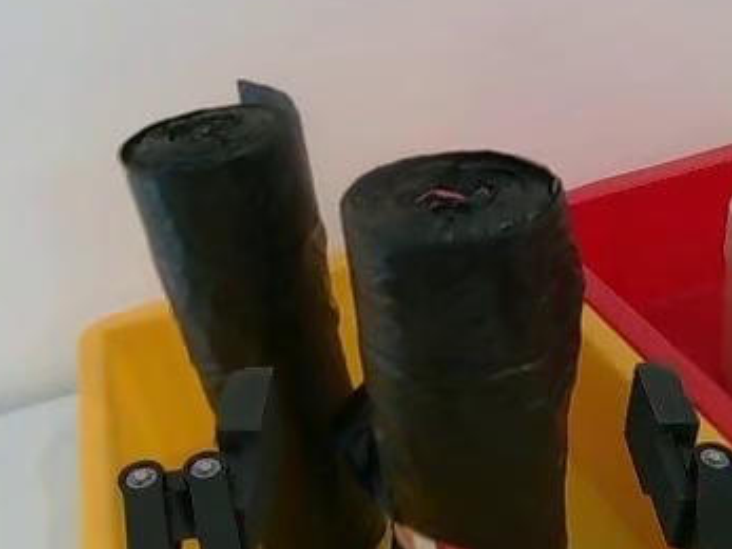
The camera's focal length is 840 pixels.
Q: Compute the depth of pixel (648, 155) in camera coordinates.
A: I'd estimate 47.5cm.
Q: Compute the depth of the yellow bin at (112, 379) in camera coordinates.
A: I'd estimate 32.6cm.
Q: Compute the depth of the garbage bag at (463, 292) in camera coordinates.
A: I'd estimate 16.2cm.
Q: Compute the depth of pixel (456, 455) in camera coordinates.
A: I'd estimate 18.5cm.
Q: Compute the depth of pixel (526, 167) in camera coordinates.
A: I'd estimate 18.3cm.
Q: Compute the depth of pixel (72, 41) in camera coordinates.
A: I'd estimate 37.6cm.
